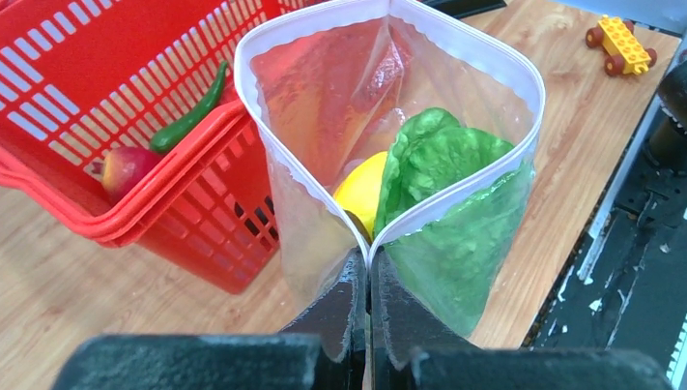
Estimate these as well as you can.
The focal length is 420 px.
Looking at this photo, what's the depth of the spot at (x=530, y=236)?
46.7 cm
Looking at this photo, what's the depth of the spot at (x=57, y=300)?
51.9 cm
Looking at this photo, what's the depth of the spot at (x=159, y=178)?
27.7 cm
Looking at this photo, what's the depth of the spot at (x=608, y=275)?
42.9 cm
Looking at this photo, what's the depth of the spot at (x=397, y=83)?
26.1 cm
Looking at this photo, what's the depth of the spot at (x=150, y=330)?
48.0 cm
